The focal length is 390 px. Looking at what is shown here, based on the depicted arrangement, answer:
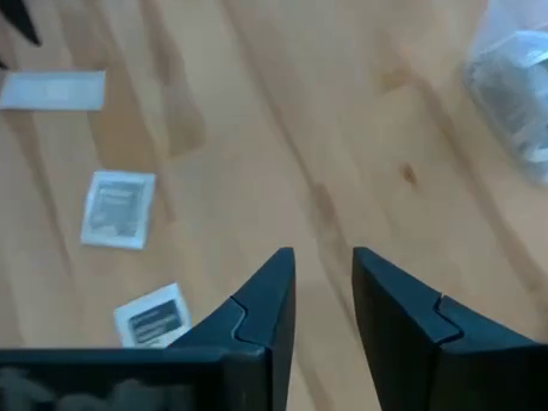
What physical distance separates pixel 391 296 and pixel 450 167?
0.234m

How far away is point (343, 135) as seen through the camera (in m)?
0.293

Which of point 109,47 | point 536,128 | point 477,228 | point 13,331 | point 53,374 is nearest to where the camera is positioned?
point 53,374

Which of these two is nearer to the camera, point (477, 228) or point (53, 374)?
point (53, 374)

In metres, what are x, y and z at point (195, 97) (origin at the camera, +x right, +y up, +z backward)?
(-0.062, 0.087, -0.314)

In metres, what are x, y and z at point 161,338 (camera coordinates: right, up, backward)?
(-0.078, -0.093, -0.274)

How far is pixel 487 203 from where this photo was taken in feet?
0.885

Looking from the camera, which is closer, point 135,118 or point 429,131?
point 429,131

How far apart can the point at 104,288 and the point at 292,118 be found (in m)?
0.189

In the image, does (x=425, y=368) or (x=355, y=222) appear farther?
(x=355, y=222)

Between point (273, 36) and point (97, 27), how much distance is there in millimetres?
154

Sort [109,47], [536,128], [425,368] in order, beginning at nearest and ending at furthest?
[425,368] → [536,128] → [109,47]

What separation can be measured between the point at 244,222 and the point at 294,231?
0.038 m

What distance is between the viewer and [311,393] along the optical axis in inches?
10.10

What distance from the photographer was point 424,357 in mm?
63

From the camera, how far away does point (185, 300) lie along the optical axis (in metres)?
0.279

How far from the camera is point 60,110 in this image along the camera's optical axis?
325mm

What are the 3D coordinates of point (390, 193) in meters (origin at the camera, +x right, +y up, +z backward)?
(0.085, 0.009, -0.279)

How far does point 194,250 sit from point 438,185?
0.606ft

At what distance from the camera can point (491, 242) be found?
26.4 cm

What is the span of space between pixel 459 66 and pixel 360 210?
141 millimetres

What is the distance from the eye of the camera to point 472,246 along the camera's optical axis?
10.43 inches

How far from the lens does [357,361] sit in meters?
0.258
